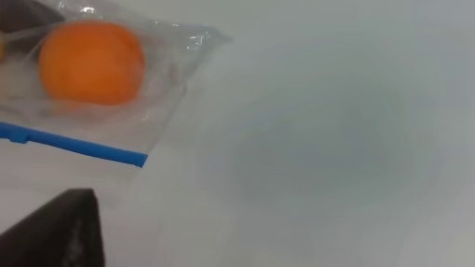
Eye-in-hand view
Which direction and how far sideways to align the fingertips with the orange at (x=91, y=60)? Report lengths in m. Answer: 0.152 to the left
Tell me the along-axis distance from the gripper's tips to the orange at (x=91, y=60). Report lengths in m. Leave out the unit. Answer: 0.314
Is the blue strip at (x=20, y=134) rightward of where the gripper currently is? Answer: no
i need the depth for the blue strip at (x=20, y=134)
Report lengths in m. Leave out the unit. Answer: 0.344
